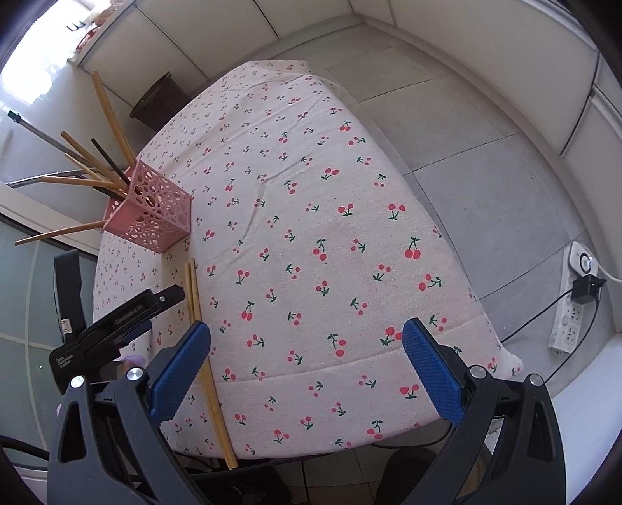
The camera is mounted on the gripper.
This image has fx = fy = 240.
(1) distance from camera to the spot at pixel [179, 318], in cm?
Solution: The depth of the spot at pixel [179, 318] is 24.6 centimetres.
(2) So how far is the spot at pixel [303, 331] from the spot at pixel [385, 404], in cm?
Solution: The distance of the spot at pixel [303, 331] from the spot at pixel [385, 404] is about 8.7 centimetres.
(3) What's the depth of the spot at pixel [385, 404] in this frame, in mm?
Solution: The spot at pixel [385, 404] has a depth from the camera of 144 millimetres.
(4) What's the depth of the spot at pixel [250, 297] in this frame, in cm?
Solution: The spot at pixel [250, 297] lies at roughly 21.4 centimetres from the camera.
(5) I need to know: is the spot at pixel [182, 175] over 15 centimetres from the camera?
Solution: yes
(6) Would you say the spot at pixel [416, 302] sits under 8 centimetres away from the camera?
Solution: no
